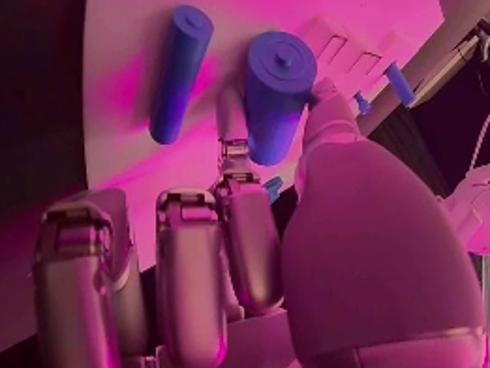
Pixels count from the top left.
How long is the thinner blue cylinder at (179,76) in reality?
~1.9 inches
